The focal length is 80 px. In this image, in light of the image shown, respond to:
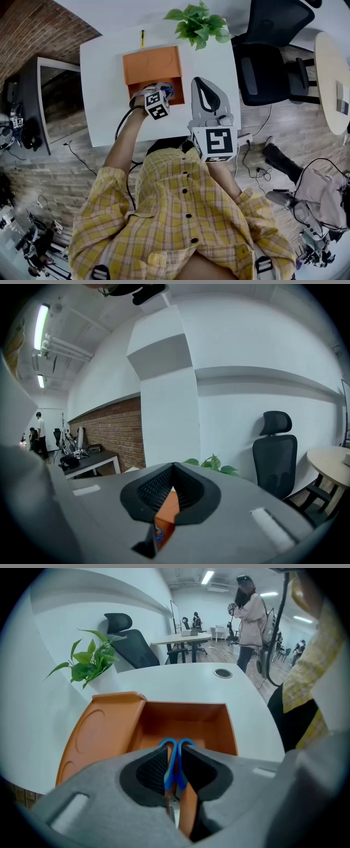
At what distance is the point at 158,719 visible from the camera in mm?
159

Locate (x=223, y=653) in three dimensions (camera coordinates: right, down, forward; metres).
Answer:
(1.446, -1.564, 1.972)

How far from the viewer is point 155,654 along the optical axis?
132.5 cm

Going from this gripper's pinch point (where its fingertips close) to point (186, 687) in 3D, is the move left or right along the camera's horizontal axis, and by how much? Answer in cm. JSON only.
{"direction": "right", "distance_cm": 2.6}

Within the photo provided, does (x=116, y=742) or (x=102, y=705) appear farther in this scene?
(x=102, y=705)

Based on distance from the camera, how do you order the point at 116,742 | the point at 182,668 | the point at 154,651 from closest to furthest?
the point at 116,742, the point at 182,668, the point at 154,651

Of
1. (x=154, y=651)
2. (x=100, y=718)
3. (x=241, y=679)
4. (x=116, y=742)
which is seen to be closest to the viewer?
(x=116, y=742)

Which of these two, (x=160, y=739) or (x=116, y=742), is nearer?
(x=116, y=742)

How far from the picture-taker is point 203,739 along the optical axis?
128 millimetres

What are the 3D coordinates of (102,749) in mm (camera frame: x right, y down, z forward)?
(-99, 60, 84)

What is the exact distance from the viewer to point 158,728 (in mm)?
150

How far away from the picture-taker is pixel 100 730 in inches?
3.93

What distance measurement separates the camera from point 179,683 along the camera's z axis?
9.63 inches

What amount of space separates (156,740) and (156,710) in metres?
0.054

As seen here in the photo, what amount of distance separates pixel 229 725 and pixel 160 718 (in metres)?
0.118

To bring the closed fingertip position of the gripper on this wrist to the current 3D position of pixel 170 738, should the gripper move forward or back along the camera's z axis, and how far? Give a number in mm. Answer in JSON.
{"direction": "forward", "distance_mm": 24}

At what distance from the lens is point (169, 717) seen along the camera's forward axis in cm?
14.9

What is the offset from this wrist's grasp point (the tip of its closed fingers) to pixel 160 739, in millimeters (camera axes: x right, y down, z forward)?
(-34, 5, 27)

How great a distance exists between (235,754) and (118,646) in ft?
2.440

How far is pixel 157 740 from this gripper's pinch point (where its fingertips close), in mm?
48

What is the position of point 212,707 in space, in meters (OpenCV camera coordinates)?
(0.057, 0.002, 0.118)

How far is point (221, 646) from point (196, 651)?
1.214 metres

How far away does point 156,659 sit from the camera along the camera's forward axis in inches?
34.39

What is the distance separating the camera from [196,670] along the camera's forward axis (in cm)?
27.7

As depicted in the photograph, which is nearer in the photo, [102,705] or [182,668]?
[102,705]

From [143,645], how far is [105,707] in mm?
869

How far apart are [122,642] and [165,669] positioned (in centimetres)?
51.0
